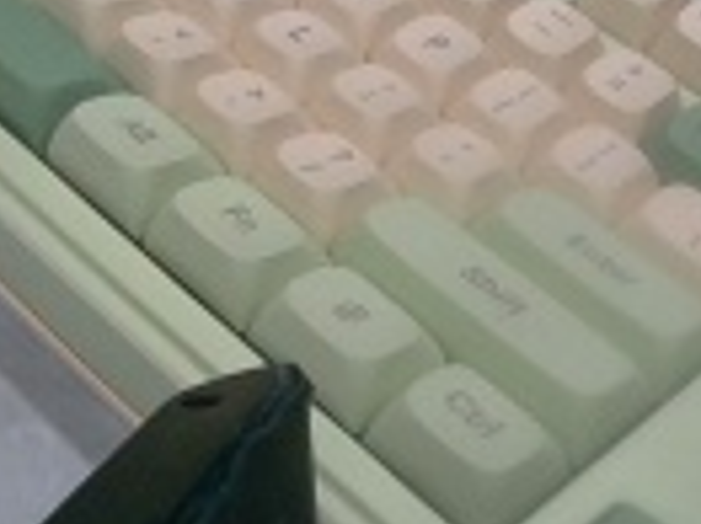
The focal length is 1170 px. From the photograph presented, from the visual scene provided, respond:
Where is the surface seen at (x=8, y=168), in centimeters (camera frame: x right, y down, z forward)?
(-4.9, -1.3, 19.0)

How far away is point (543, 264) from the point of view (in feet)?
0.57

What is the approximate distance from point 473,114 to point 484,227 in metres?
0.03

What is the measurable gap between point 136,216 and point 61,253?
1.2cm

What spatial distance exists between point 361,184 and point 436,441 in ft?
0.16

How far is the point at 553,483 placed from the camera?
151mm

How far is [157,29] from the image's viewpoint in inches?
8.10

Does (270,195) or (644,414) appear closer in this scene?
(644,414)

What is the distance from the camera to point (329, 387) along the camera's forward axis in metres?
0.16

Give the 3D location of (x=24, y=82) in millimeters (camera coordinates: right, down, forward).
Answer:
(-47, -26, 194)

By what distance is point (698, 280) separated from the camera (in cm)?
17.7

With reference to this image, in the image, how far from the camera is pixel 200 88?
0.20 metres

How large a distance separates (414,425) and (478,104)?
7.1 cm

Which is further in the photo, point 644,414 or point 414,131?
point 414,131

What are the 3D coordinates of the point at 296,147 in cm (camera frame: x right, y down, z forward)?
(-0.7, -1.7, 18.7)

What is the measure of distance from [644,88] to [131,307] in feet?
0.31

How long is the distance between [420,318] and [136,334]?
3.9 centimetres

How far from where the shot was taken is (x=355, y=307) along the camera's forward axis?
16.5 centimetres

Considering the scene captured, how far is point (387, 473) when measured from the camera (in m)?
0.15

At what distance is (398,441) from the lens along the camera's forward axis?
15.3 centimetres
